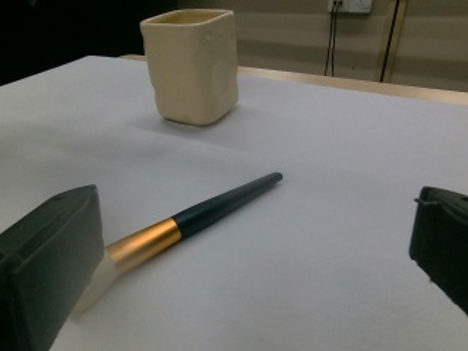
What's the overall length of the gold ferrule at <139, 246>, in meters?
0.04 m
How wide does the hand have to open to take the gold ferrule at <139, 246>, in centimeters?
2 cm
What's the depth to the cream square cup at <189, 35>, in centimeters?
30 cm
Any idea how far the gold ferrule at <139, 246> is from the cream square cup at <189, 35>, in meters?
0.20 m
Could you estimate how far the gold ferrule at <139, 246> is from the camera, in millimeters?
203 mm
